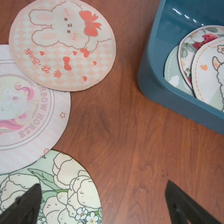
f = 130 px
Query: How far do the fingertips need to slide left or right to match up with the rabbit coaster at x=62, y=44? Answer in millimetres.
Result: 72 mm left
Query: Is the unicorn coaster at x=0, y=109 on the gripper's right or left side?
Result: left
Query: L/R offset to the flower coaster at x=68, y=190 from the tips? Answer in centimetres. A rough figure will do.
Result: 5 cm left
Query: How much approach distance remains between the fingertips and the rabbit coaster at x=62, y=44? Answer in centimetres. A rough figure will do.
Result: 18 cm
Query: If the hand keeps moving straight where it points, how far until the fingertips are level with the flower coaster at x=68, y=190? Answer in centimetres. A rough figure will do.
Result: 5 cm
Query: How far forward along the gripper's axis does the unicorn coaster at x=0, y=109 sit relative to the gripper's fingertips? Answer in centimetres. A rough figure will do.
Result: 10 cm
